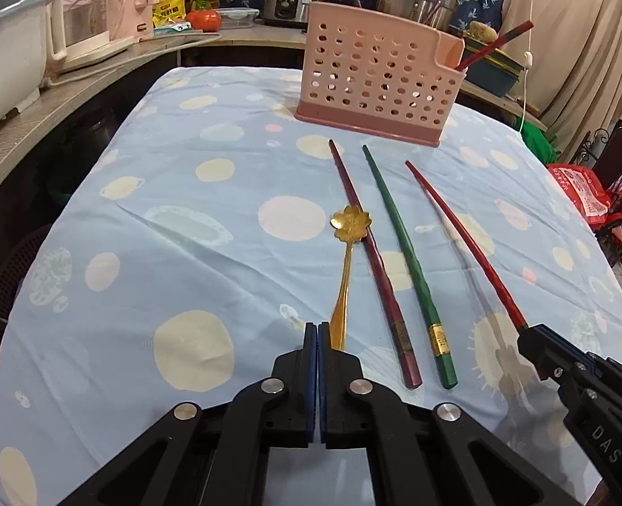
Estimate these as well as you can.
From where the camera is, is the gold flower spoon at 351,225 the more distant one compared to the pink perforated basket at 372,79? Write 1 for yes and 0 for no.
0
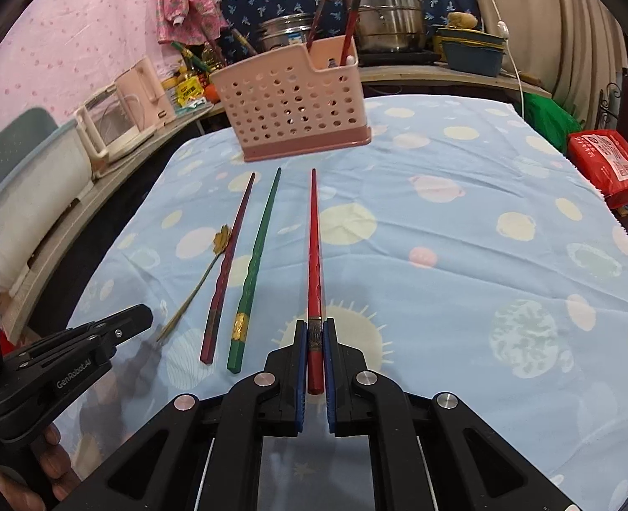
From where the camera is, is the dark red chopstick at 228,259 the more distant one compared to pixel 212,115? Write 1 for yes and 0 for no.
0
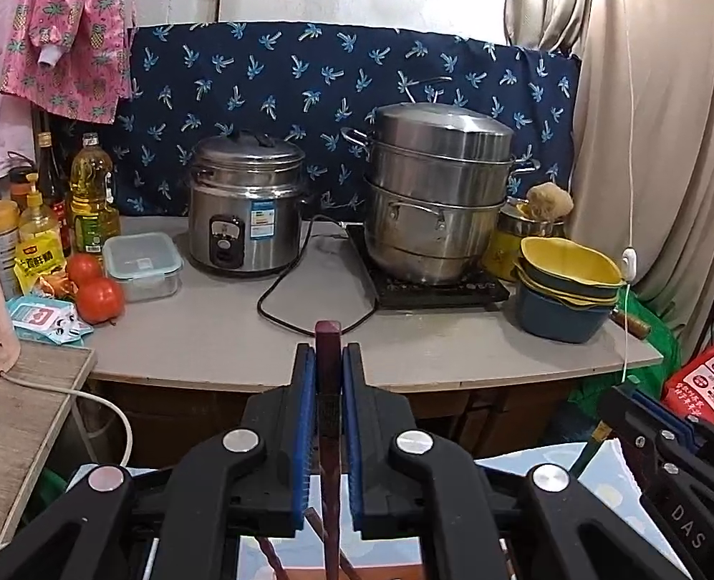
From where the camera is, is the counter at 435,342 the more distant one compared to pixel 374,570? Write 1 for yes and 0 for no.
1
